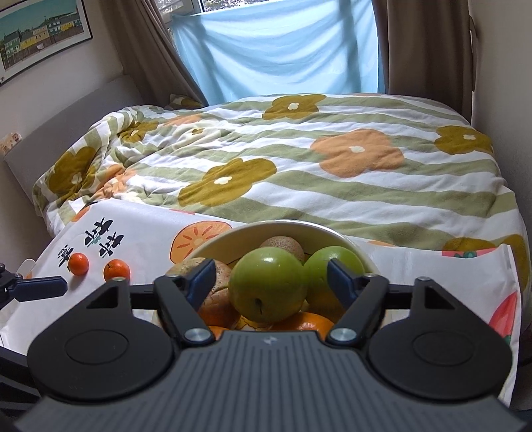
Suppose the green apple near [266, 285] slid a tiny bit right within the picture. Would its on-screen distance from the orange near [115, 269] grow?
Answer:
yes
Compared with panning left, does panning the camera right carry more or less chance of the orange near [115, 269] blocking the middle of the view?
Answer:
less
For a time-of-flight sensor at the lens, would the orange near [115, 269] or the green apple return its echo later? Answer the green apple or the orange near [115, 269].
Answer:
the orange
